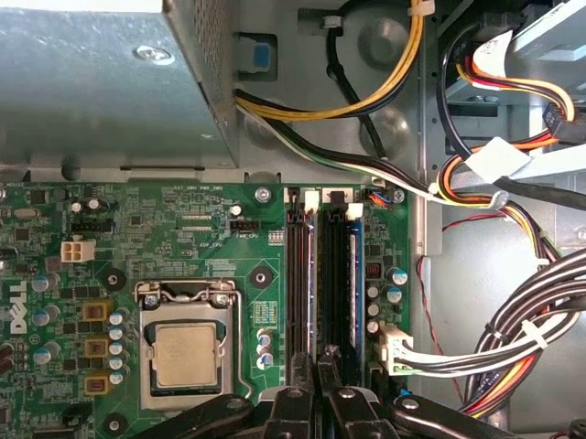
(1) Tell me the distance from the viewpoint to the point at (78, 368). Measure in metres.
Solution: ~0.183m
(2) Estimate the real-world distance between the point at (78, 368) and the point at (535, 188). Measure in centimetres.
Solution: ~22.3cm
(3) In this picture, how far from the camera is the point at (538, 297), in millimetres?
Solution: ~148mm
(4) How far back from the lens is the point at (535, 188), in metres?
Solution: ~0.134m
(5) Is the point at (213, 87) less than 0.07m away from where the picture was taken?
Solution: no
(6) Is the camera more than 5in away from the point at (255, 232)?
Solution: yes
